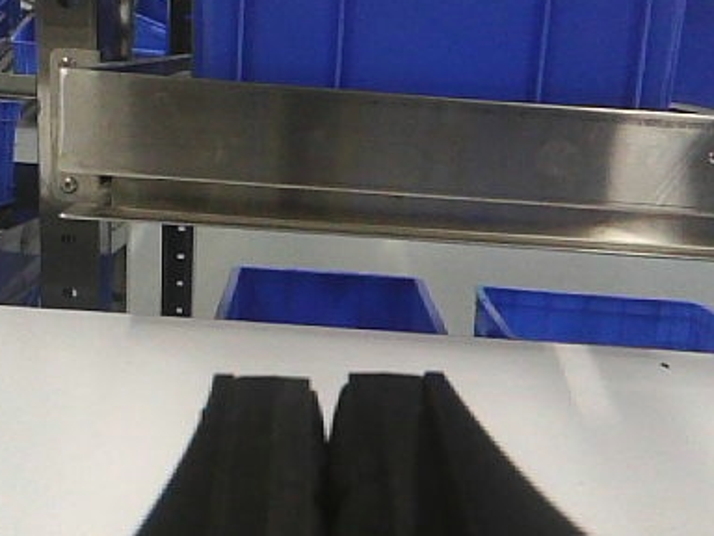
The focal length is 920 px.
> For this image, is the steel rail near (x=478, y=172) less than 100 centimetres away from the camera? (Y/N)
Y
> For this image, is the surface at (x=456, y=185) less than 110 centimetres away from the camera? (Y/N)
Y
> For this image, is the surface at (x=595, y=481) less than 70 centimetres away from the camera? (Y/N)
Y
